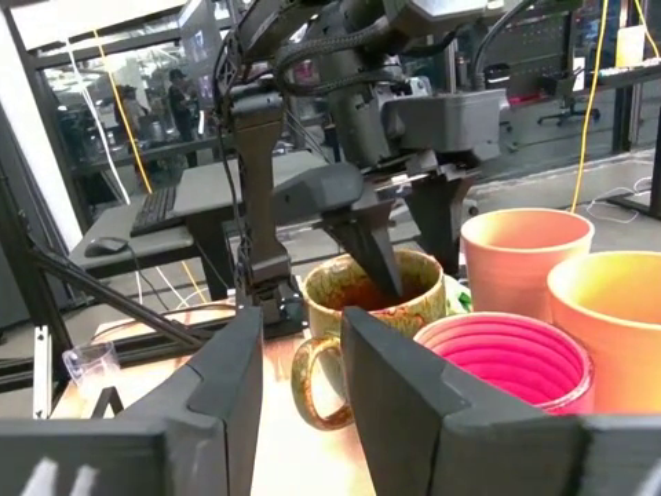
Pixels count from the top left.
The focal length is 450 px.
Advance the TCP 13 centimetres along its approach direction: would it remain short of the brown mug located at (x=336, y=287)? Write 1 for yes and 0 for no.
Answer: 1
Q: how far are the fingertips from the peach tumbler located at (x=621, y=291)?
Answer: 26.2 centimetres
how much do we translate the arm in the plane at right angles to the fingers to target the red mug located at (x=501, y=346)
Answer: Right 13.1 centimetres; down 9.3 centimetres
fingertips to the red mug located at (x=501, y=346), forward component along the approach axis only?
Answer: 13.2 centimetres
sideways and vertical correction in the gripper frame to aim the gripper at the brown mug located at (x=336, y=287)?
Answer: Right 4.9 centimetres; down 10.9 centimetres
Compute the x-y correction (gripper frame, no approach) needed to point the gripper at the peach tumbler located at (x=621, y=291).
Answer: Right 20.7 centimetres; down 6.4 centimetres
